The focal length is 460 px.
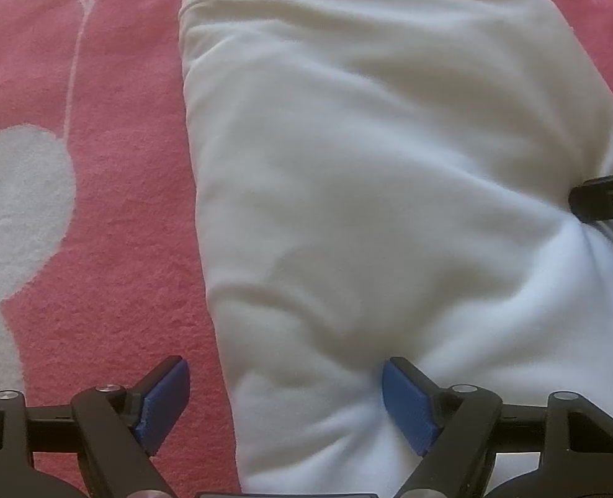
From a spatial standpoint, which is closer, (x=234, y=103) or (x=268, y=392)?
(x=268, y=392)

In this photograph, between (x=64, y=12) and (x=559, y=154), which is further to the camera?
(x=64, y=12)

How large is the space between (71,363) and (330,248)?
119 mm

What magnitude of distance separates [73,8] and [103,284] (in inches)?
8.17

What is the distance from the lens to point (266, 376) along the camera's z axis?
155mm

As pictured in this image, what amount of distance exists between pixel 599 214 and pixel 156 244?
0.197 metres

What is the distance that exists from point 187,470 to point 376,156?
0.143 metres

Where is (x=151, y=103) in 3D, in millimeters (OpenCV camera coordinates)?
(-82, -77, 229)

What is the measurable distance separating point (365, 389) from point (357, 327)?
0.072 feet

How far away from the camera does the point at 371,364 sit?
0.160 metres

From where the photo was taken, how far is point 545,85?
18.6cm

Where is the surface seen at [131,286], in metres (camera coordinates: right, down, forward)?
(-0.075, 0.016, 0.191)

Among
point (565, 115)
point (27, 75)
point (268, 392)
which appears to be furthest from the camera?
point (27, 75)

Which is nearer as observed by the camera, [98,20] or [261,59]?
[261,59]

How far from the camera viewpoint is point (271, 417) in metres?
0.151

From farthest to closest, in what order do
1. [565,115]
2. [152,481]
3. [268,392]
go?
[565,115]
[268,392]
[152,481]

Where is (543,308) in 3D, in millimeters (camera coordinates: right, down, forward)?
(93, 23, 165)

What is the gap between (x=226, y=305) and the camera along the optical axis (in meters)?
0.161

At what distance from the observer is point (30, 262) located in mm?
192

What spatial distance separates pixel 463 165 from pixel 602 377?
10.8 cm

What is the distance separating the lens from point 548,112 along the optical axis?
0.185 meters

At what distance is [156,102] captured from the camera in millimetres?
229

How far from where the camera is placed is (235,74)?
0.192 m
